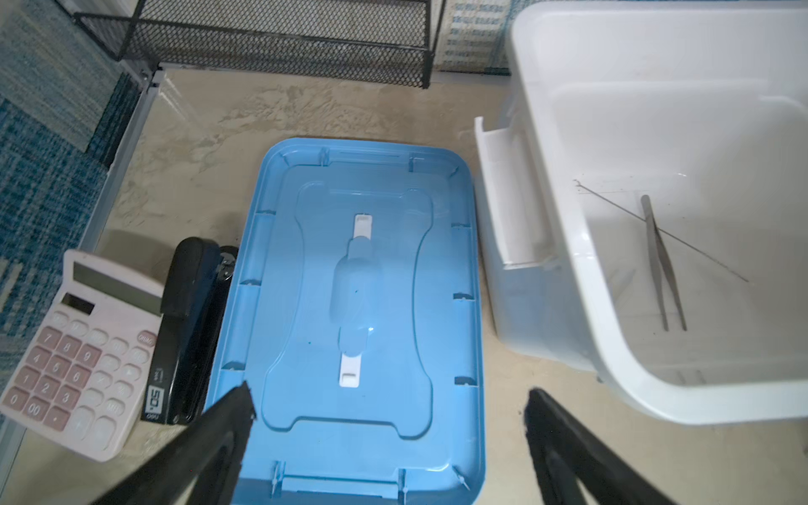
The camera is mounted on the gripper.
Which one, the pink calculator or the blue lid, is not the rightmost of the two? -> the pink calculator
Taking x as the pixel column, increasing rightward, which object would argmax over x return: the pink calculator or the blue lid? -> the blue lid
